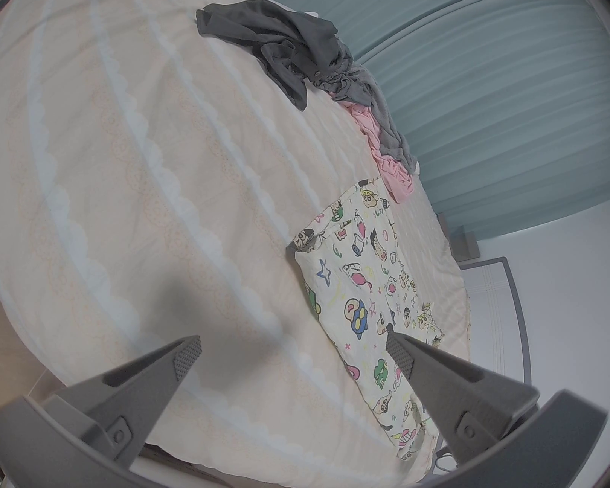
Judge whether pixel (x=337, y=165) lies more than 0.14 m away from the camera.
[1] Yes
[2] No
1
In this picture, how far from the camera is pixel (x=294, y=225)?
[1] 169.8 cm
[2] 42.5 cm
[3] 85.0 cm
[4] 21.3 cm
4
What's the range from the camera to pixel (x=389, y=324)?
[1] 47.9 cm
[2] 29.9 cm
2
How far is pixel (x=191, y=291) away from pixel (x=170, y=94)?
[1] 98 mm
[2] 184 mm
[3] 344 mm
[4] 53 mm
2
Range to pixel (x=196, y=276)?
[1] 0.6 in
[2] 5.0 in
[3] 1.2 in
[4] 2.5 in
2
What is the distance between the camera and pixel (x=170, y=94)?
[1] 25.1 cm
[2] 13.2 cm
2
